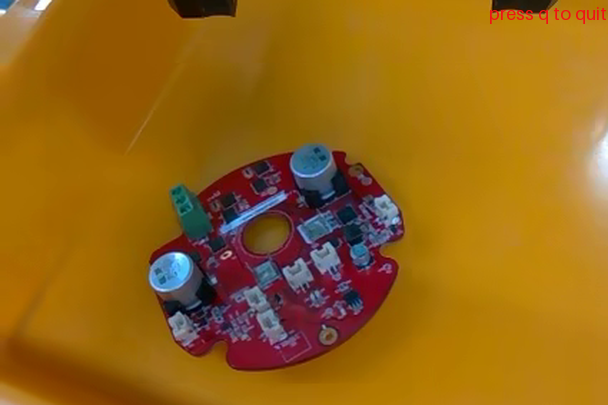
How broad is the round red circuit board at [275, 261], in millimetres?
89
